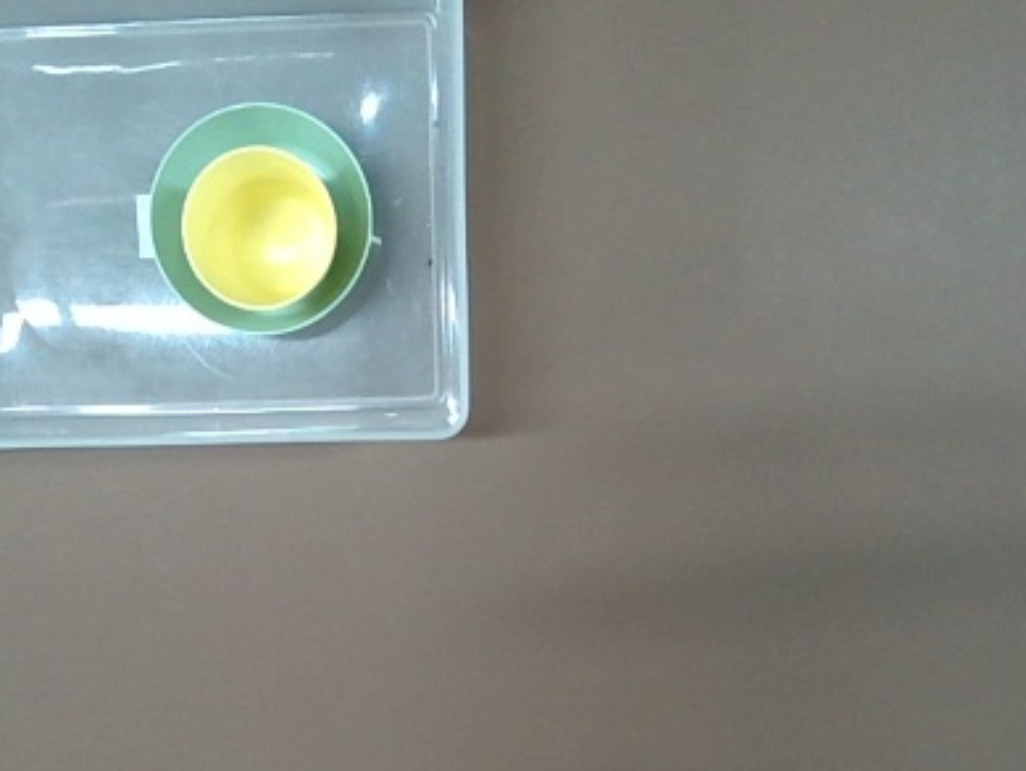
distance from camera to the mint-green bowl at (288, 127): 54.3 centimeters
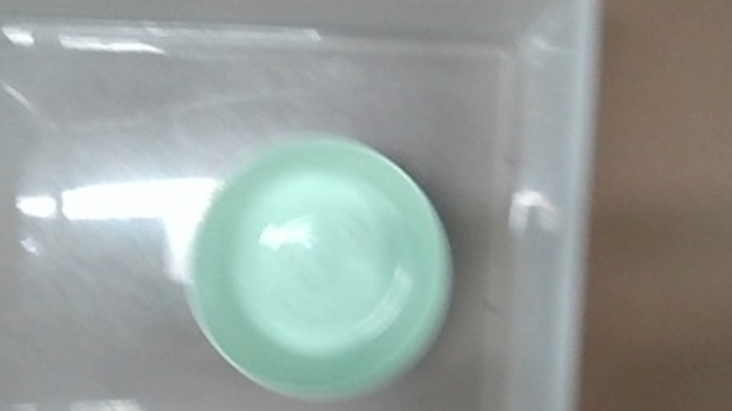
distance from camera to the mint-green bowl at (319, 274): 42.2 centimeters
